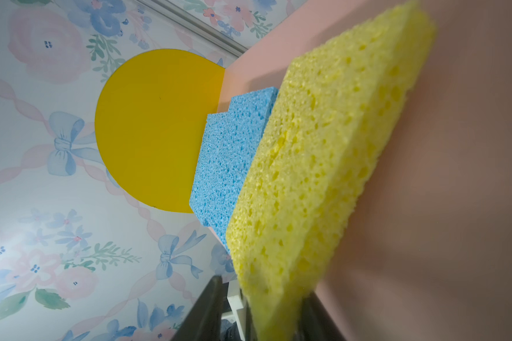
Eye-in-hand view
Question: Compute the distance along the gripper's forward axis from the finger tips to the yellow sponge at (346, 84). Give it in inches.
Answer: 0.8 in

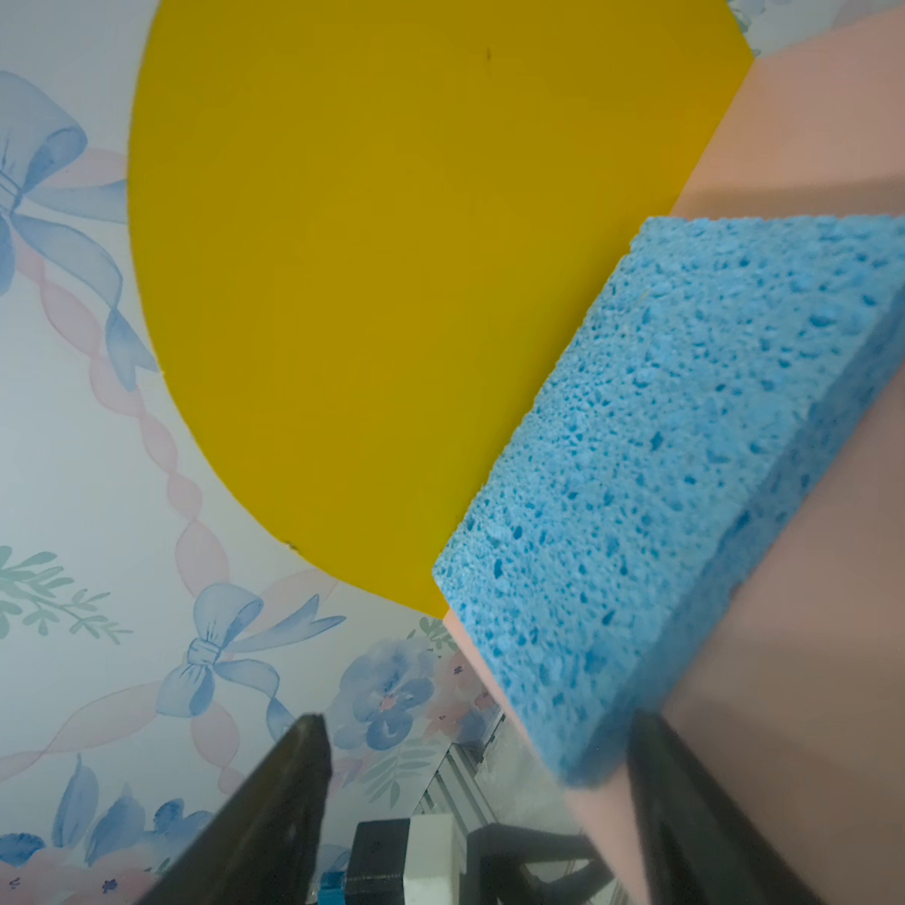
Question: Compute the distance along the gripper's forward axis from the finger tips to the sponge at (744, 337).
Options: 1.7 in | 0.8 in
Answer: 1.7 in

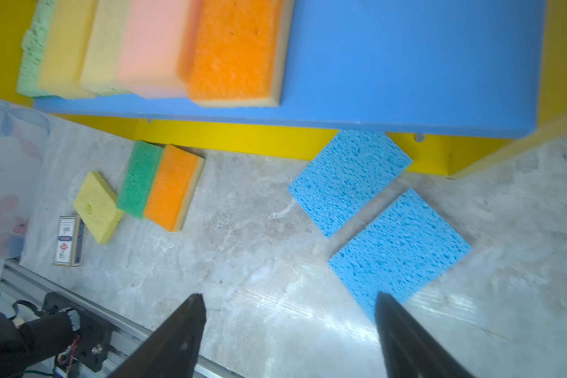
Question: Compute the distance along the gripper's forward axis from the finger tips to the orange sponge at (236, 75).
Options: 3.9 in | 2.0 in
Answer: 3.9 in

